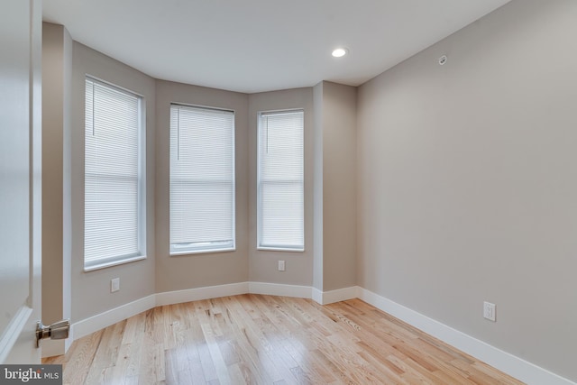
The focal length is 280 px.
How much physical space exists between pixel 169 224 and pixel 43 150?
139 cm

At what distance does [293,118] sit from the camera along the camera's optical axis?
3.56 metres

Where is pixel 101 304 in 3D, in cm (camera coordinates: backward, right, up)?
(-264, -175, -105)

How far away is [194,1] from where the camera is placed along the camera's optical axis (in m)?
1.92

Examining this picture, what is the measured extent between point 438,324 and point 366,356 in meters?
0.76

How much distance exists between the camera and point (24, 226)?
63 centimetres

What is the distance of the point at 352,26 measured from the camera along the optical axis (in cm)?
221

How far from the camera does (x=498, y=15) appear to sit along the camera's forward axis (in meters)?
2.02

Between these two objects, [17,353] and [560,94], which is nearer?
[17,353]

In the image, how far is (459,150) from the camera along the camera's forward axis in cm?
229

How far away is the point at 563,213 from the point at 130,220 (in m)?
3.56

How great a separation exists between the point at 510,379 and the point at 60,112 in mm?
3789

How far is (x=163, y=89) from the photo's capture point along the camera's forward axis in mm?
3230

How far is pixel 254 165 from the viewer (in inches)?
142

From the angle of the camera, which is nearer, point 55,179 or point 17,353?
point 17,353

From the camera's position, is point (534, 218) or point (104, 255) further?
point (104, 255)

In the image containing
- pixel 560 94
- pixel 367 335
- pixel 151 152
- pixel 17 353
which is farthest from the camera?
pixel 151 152

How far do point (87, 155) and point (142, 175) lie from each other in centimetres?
57

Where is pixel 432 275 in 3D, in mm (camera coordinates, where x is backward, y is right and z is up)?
(-2518, 1282, -739)

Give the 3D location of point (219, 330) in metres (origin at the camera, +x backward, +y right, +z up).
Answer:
(-2.62, -0.64, -1.28)

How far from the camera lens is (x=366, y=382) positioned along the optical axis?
189 centimetres

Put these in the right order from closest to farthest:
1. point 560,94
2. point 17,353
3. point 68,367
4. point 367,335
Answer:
1. point 17,353
2. point 560,94
3. point 68,367
4. point 367,335

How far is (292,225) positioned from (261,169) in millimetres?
824
